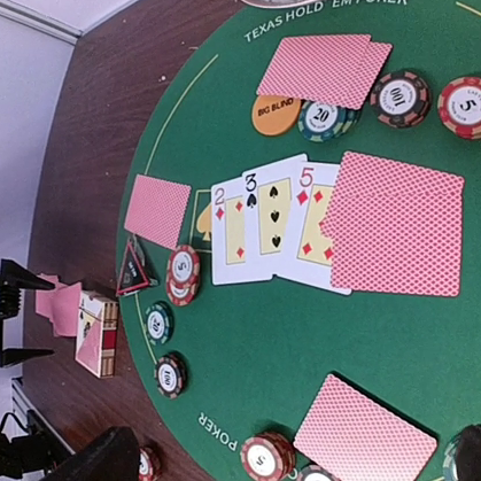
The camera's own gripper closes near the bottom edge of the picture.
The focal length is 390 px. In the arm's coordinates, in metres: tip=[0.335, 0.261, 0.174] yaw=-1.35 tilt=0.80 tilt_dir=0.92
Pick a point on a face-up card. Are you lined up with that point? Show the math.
Face-up card: at (231, 254)
Going straight down, the gripper lands at: (440, 370)
Error right in the picture ≈ -0.163 m
Error up in the picture ≈ 0.089 m
Picture right, in the arm's axes = (cos(yaw), sin(yaw)) = (cos(-1.35), sin(-1.35)) = (0.219, -0.976)
Picture up, in the arm's axes = (-sin(yaw), cos(yaw)) = (0.976, 0.219)
Move = error right × picture right + error up × picture up = -0.163 × (0.219, -0.976) + 0.089 × (0.976, 0.219) = (0.051, 0.179) m
New position = tip + move = (0.335, 0.261) + (0.051, 0.179) = (0.386, 0.440) m
Distance to move = √(0.051² + 0.179²) = 0.186 m
Lined up (within 0.02 m)? 0.186 ≥ 0.02, so no
